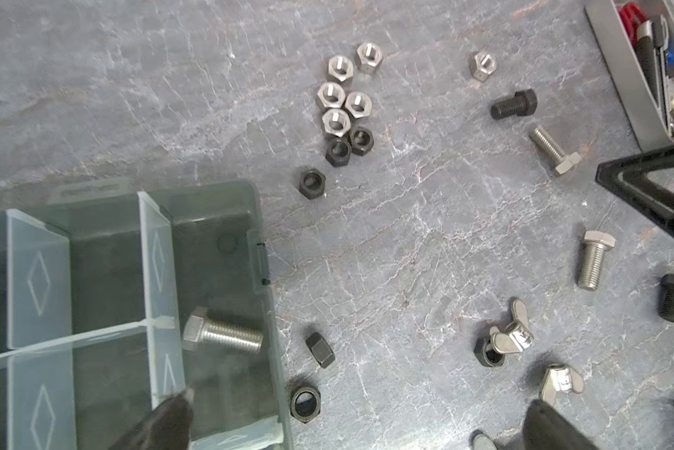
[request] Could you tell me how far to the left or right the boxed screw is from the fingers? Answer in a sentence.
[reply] To line the gripper up with the boxed screw, it needs to move 87 mm to the left.
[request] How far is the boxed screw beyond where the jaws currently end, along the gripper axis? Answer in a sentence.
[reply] Along the gripper's pointing direction, the boxed screw lies ahead of the fingertips by 108 mm.
